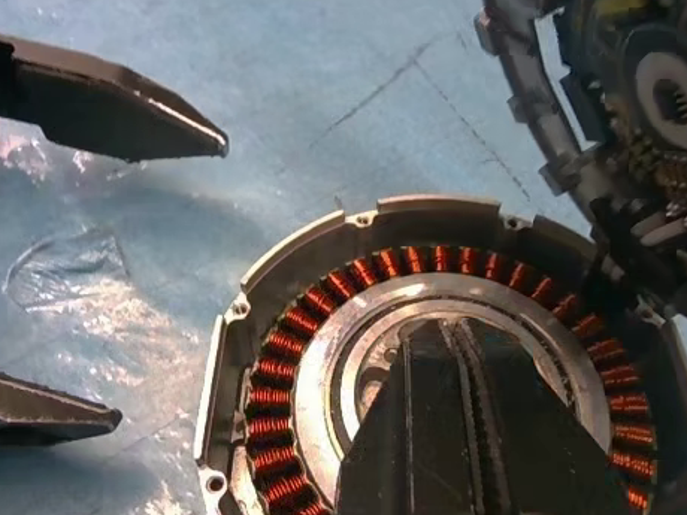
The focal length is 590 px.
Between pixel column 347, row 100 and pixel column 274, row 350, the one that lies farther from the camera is pixel column 347, row 100.
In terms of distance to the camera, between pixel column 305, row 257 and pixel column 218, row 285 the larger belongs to pixel column 218, row 285.
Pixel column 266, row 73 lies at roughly 23 cm from the camera.
